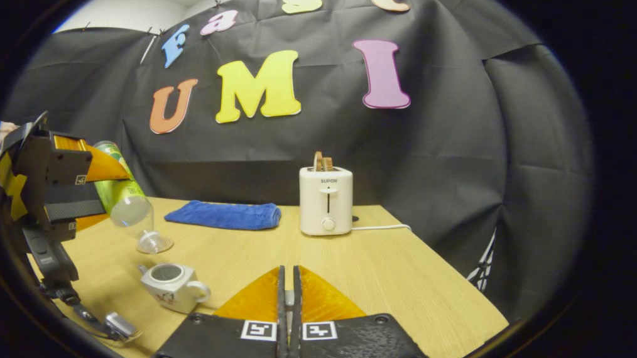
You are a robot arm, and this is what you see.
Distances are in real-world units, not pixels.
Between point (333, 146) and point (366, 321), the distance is 61.2cm.
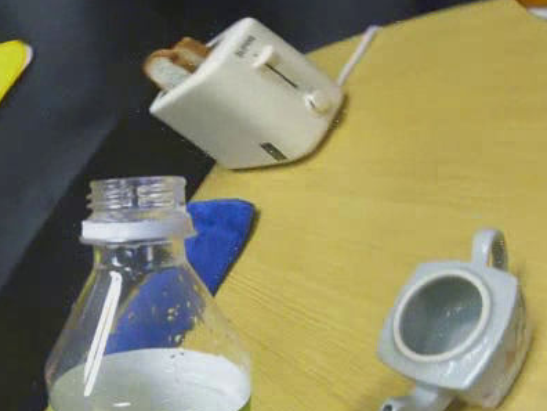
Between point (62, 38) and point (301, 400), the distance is 57.2cm.
